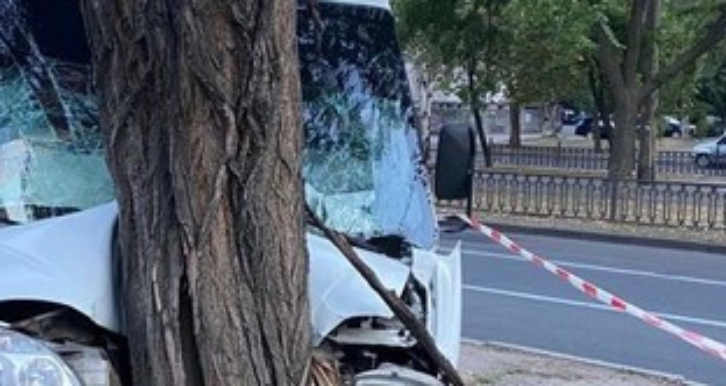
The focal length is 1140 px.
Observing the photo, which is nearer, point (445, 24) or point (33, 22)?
point (33, 22)

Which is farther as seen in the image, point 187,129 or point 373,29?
point 373,29

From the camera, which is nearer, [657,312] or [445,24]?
[657,312]

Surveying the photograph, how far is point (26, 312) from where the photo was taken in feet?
11.3

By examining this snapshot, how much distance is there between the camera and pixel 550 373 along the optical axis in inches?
323

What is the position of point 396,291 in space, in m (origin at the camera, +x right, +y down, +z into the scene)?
(0.12, 0.34, 3.97)

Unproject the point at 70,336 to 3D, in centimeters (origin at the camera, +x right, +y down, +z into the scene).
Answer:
(-90, 44, 352)

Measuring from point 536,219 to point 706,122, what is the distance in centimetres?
5661

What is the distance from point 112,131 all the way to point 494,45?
900 inches

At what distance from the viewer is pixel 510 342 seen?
32.0 ft

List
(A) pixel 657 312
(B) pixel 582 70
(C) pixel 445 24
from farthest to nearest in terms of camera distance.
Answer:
(B) pixel 582 70, (C) pixel 445 24, (A) pixel 657 312

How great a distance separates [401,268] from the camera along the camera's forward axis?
4.15 meters

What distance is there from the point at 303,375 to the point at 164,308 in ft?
1.57

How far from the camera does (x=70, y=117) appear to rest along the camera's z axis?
4.48 m

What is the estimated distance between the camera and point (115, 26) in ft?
11.0

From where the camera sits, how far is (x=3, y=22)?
456 cm

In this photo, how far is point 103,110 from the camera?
3.55 m

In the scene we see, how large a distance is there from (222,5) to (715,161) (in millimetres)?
45554

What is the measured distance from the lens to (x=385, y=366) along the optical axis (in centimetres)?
379

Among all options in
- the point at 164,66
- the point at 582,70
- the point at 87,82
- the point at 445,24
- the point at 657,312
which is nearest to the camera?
the point at 164,66

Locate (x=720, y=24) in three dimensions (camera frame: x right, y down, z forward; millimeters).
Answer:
(7636, -3614, 24528)

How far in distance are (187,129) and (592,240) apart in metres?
16.7

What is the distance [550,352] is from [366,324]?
228 inches
